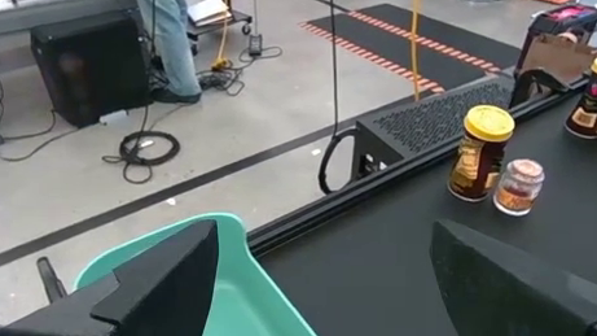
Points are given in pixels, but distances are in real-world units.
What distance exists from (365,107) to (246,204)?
1.011 meters

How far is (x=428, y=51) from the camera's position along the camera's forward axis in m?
3.040

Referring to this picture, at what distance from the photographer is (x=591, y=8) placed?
100.60 inches

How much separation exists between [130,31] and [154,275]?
7.809ft

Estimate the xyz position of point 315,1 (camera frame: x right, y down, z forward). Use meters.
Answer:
(0.155, -1.558, 3.961)

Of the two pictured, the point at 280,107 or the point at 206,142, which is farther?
the point at 280,107

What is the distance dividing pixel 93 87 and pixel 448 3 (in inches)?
125.82

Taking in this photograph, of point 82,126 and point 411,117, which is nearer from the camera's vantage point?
point 411,117

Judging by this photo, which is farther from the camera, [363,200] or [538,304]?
[363,200]

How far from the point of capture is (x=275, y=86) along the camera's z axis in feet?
8.588

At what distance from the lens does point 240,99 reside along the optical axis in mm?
2494

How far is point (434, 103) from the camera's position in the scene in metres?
1.267

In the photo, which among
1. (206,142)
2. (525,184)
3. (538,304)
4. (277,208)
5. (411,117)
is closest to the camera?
(538,304)

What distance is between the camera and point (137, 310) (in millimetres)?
63

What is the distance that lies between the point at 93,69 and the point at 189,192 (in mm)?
909

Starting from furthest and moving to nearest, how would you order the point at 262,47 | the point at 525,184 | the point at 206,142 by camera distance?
the point at 262,47, the point at 206,142, the point at 525,184

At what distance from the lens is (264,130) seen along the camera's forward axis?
7.266 feet

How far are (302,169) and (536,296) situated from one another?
1.878 m

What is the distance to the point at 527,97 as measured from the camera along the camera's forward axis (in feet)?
2.457

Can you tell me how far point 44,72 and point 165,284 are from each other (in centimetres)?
246.8

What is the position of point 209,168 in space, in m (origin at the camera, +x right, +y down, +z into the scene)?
(-0.419, 0.000, 1.953)

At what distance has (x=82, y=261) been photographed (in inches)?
59.16

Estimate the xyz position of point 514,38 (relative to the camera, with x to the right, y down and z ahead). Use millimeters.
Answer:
(1638, -982, 3228)
